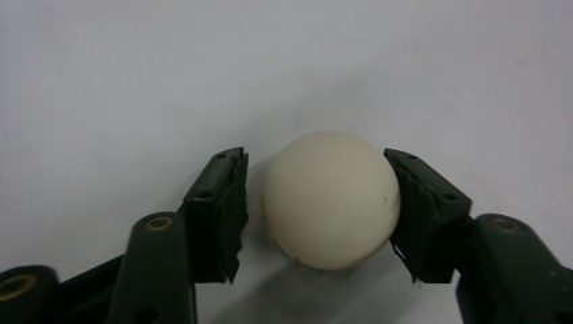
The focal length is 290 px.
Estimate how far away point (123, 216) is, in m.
0.106
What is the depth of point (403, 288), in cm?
9.9
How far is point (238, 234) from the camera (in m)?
0.083
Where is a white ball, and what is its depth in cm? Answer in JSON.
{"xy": [331, 192], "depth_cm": 7.5}
